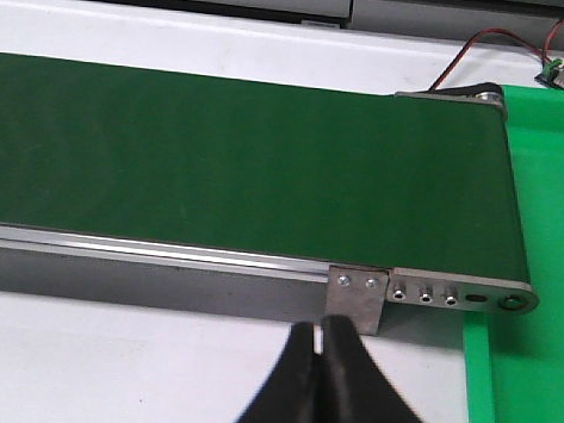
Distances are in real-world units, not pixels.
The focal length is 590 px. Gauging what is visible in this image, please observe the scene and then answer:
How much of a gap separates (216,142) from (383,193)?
0.110 metres

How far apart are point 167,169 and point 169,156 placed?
11 mm

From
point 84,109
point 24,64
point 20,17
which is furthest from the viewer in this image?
point 20,17

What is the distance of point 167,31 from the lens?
0.563m

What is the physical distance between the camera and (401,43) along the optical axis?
0.559 metres

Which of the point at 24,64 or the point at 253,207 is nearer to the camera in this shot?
the point at 253,207

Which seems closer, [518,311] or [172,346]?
[518,311]

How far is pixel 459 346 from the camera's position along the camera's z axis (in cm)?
35.6

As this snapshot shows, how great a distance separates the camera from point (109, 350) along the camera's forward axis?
355mm

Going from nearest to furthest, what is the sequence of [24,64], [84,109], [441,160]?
[441,160], [84,109], [24,64]

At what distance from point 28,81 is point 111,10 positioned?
0.208 meters

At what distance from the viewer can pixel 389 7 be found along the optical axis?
0.557 m

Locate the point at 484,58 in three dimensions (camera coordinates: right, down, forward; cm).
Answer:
(19.1, -14.4, 54.5)

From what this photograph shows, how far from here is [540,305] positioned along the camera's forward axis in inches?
14.59

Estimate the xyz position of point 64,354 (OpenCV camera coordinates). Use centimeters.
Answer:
(-12.6, 8.3, 35.4)

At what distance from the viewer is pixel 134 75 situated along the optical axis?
1.347 feet

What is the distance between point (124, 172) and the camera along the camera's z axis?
0.354 m

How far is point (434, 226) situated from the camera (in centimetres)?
32.9

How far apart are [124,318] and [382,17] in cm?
37.6

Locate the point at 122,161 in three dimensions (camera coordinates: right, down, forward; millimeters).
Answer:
(-96, -30, 359)

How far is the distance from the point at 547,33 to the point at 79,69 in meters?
0.419

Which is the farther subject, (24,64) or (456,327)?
(24,64)

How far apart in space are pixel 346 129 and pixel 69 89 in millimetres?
185
